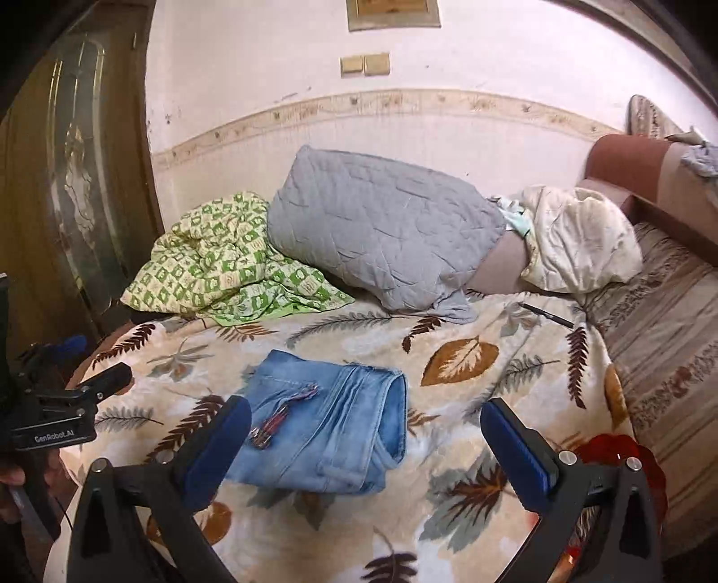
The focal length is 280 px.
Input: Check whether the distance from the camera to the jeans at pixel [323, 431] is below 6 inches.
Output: No.
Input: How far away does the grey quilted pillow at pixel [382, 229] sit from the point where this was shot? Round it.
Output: 23 inches.
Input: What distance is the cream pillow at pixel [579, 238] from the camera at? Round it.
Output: 21 inches.
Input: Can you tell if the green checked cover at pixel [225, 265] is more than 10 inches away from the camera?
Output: Yes.
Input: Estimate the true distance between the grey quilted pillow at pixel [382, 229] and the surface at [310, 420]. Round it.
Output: 17 inches.
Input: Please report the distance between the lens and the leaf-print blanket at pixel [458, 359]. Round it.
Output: 19 inches.
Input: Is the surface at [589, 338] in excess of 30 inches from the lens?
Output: No.
